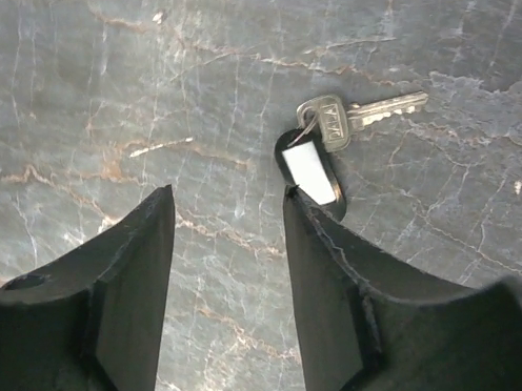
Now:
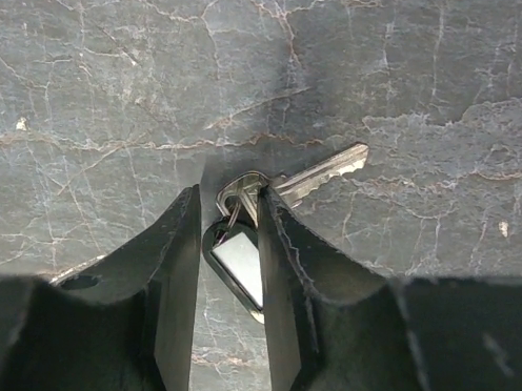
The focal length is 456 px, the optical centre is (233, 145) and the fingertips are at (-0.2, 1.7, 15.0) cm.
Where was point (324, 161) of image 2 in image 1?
[390, 99]
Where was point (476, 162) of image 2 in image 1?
[510, 127]
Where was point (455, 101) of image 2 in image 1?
[506, 75]
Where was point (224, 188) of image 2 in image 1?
[306, 104]
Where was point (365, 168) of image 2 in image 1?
[421, 113]
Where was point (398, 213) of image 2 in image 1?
[437, 156]
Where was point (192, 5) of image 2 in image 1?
out of view
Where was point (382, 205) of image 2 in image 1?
[426, 146]
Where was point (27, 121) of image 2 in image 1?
[164, 16]
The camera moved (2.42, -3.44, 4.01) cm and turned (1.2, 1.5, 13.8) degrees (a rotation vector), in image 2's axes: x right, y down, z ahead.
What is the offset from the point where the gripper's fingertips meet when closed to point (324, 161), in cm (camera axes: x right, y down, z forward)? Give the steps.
Match in image 1: (390, 99)
Lens distortion: small
Corrected for the turn = (390, 99) rotated by (-1.2, -1.5, -13.8) degrees = (362, 75)
Disparity in y = 75 - 161 = -86 px
Pixels from centre = 75 - 145 = -70 px
Depth = (focal length * move down - pixels from centre * move ahead) / disparity = (456 * (-3.44) - (-70) * 4.01) / (-86) = (-1568.64 - (-280.7)) / (-86) = -1287.94 / (-86) = 15.0 cm
Right of the camera = (x - centre x) * depth / focal length = (324 - 233) * 15.0 / 456 = 3.0 cm
Down from the camera = (y - centre y) * depth / focal length = (161 - 145) * 15.0 / 456 = 0.5 cm
Offset = (right, down, depth) - fingertips = (3.0, 0.5, 15.0) - (-0.2, 1.7, 15.0) = (3.2, -1.2, 0.0) cm
If I closed now, would that point be between the fingertips? maybe
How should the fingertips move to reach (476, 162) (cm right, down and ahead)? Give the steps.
Match in image 1: (510, 127)
Lens distortion: small
Corrected for the turn = (510, 127) rotated by (-1.2, -1.5, -13.8) degrees = (483, 74)
Disparity in y = 74 - 162 = -88 px
Pixels from centre = 74 - 145 = -71 px
Depth = (focal length * move down - pixels from centre * move ahead) / disparity = (456 * (-3.44) - (-71) * 4.01) / (-88) = (-1568.64 - (-284.71)) / (-88) = -1283.93 / (-88) = 14.6 cm
Right of the camera = (x - centre x) * depth / focal length = (476 - 233) * 14.6 / 456 = 7.8 cm
Down from the camera = (y - centre y) * depth / focal length = (162 - 145) * 14.6 / 456 = 0.5 cm
Offset = (right, down, depth) - fingertips = (7.8, 0.5, 14.6) - (-0.2, 1.7, 15.0) = (8.0, -1.2, -0.4) cm
If I closed now, would that point be between the fingertips? no
